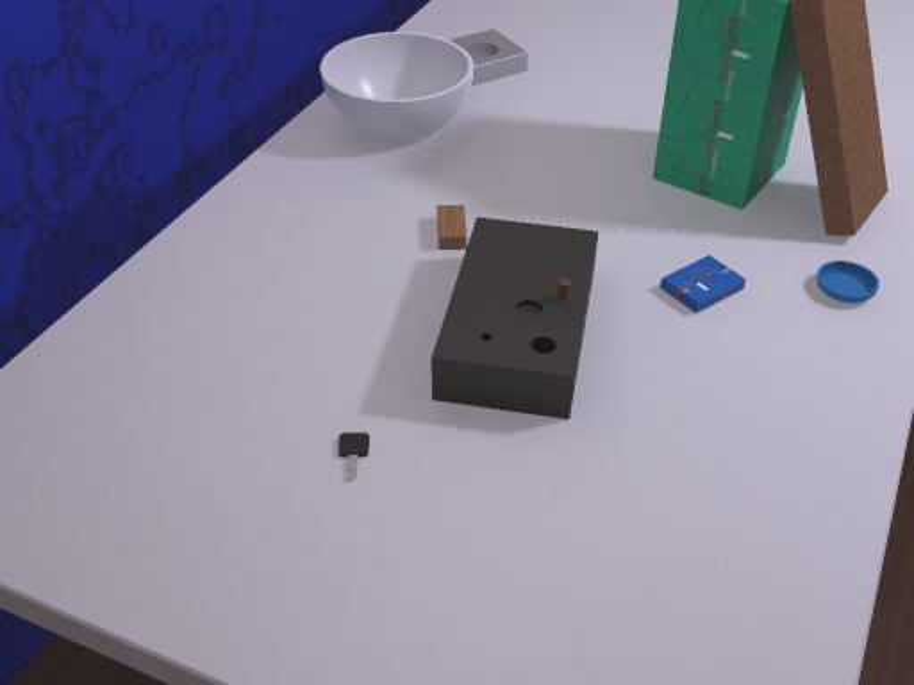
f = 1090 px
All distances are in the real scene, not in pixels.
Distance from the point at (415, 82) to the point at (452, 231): 268 mm
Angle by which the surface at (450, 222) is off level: 0°
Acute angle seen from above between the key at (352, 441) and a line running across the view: 89°
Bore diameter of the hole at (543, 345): 19 mm
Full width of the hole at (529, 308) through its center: 20 mm
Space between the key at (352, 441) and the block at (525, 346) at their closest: 59 mm
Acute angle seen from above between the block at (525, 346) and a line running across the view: 79°
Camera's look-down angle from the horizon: 41°
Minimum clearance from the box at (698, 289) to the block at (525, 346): 57 mm
